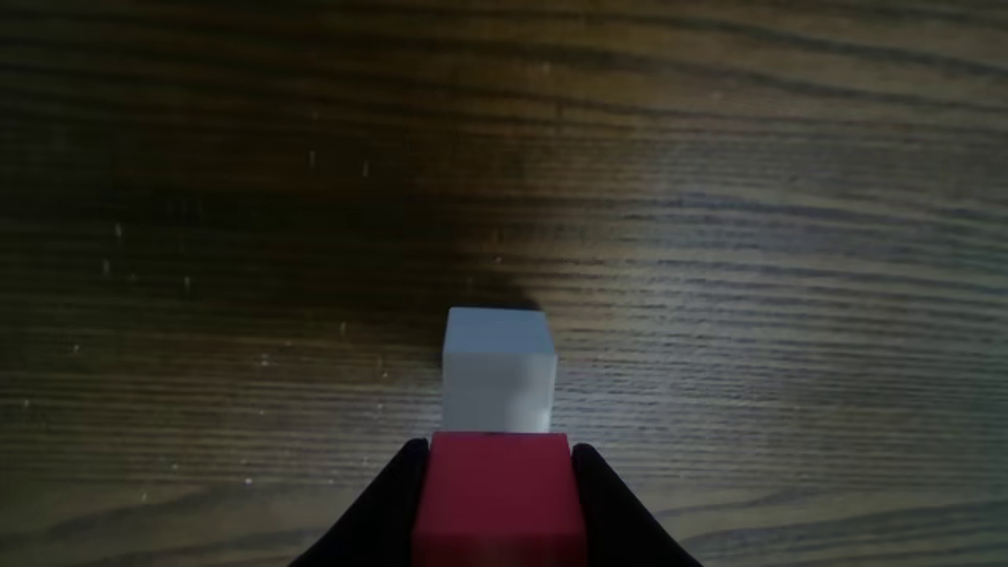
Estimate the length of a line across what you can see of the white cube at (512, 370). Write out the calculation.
Physical size ≈ 2.5 cm
Edges: (443, 369), (556, 371)
Size in pixels = √((556 - 443)² + (371 - 369)²) = 113 px
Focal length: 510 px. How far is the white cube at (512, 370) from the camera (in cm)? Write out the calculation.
Distance from the camera = focal length · physical size / size in pixels = 510 · 2.5 / 113 = 11.3 cm
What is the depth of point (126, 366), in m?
0.140
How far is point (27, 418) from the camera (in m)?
0.144
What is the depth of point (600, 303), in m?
0.138
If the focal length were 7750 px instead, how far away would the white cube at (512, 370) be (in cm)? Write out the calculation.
Distance from the camera = focal length · physical size / size in pixels = 7750 · 2.5 / 113 = 171.5 cm
